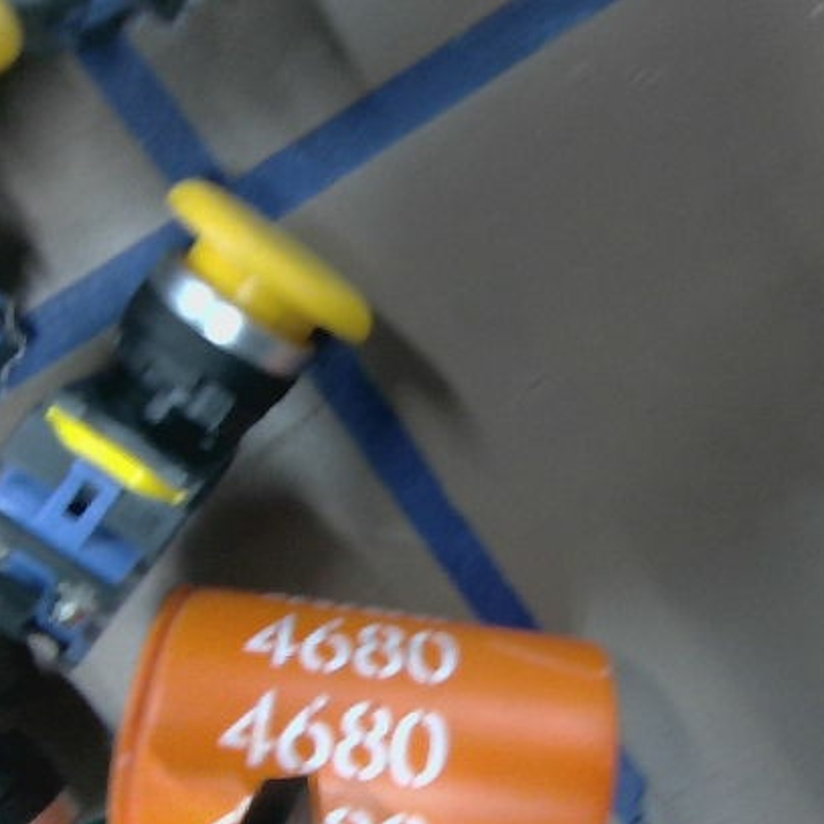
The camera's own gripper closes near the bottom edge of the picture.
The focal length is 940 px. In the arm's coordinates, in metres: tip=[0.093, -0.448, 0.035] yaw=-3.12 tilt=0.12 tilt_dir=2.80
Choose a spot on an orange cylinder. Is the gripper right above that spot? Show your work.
Orange cylinder: pixel (456, 742)
Where the gripper would land: (590, 793)
Gap right in the picture ≈ -0.023 m
Gap up in the picture ≈ 0.012 m
Picture right, in the arm's axes = (cos(yaw), sin(yaw)) = (cos(-3.12), sin(-3.12)) = (-1.000, -0.022)
Picture up, in the arm's axes = (-sin(yaw), cos(yaw)) = (0.022, -1.000)
Move = gap right · picture right + gap up · picture up = -0.023 · (-1.000, -0.022) + 0.012 · (0.022, -1.000) = (0.023, -0.011) m
Goal = tip + move = (0.093, -0.448) + (0.023, -0.011) = (0.116, -0.459) m
Distance to move = √(0.023² + (-0.011)²) = 0.025 m
Lined up (within 0.02 m)? 0.025 ≥ 0.02, so no
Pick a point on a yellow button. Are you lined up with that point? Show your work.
Yellow button: pixel (243, 256)
Where the gripper would land: (590, 793)
Gap right in the picture ≈ -0.052 m
Gap up in the picture ≈ 0.091 m
Picture right, in the arm's axes = (cos(yaw), sin(yaw)) = (cos(-3.12), sin(-3.12)) = (-1.000, -0.022)
Picture up, in the arm's axes = (-sin(yaw), cos(yaw)) = (0.022, -1.000)
Move = gap right · picture right + gap up · picture up = -0.052 · (-1.000, -0.022) + 0.091 · (0.022, -1.000) = (0.054, -0.090) m
Goal = tip + move = (0.093, -0.448) + (0.054, -0.090) = (0.147, -0.538) m
Distance to move = √(0.054² + (-0.090)²) = 0.105 m
Lined up (within 0.02 m)? 0.105 ≥ 0.02, so no
